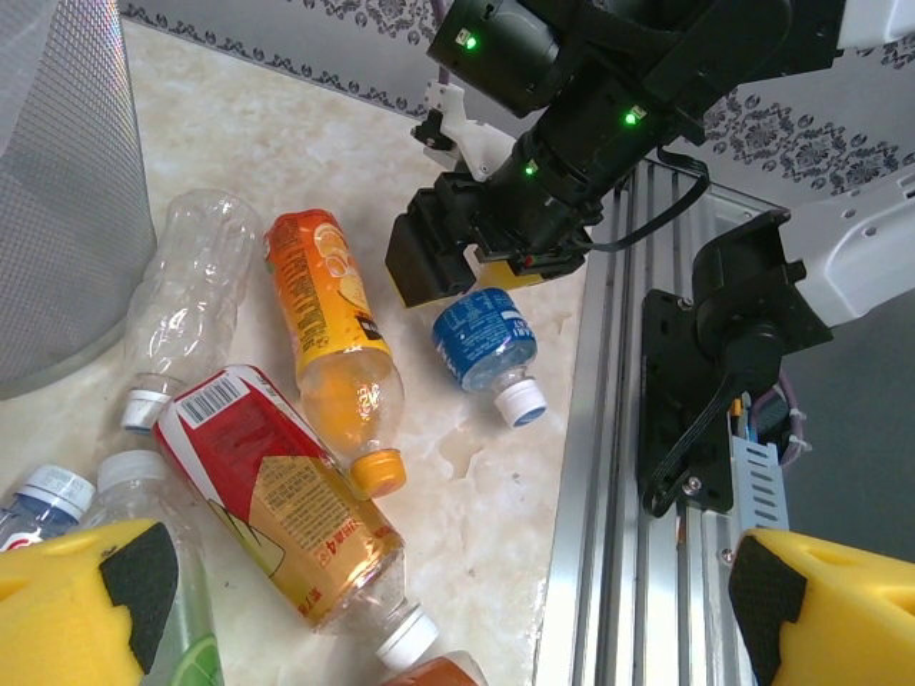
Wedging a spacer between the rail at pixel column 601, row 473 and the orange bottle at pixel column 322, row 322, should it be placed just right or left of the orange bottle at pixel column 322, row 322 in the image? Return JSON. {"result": "right"}
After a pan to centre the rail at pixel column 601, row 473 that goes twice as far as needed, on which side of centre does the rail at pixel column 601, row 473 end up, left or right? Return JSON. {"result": "left"}
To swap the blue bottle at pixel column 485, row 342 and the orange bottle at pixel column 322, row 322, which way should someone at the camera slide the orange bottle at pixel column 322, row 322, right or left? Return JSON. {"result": "right"}
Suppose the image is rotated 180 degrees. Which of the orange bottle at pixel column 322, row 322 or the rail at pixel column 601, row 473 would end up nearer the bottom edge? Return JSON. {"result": "the orange bottle"}
